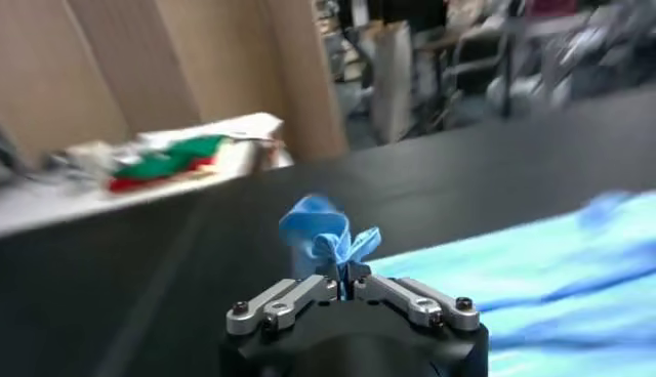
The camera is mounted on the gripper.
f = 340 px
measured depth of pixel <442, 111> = 2241 mm
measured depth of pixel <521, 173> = 428 mm
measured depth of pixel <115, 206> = 632 mm
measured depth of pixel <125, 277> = 416 mm
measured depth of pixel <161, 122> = 1775 mm
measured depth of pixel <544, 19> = 1560 mm
